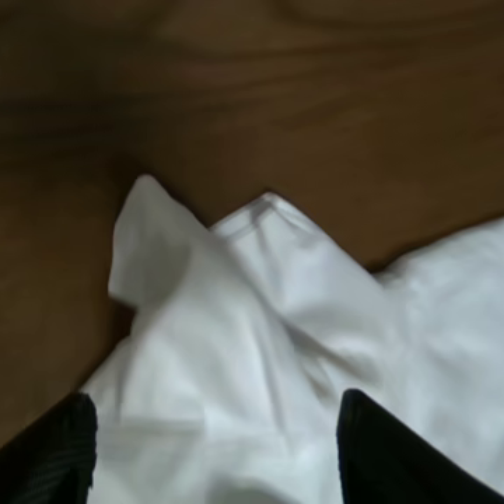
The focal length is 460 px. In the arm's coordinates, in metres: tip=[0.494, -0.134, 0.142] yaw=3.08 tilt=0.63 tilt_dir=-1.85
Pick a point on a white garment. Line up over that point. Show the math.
White garment: pixel (492, 340)
Spot straight below the gripper: (169, 367)
Error right in the image ≈ 0.192 m
Error up in the image ≈ 0.010 m
Image right, in the arm's axes = (cos(yaw), sin(yaw)) = (cos(3.08), sin(3.08)) = (-0.998, 0.062)
Image up, in the arm's axes = (-sin(yaw), cos(yaw)) = (-0.062, -0.998)
Move = error right * image right + error up * image up = 0.192 * (-0.998, 0.062) + 0.010 * (-0.062, -0.998) = (-0.192, 0.002) m
Target = tip + move = (0.494, -0.134) + (-0.192, 0.002) = (0.302, -0.132) m
Distance to move = sqrt((-0.192)^2 + 0.002^2) = 0.192 m
Lined up before moving (within 0.02 m)? 0.192 >= 0.02, so no
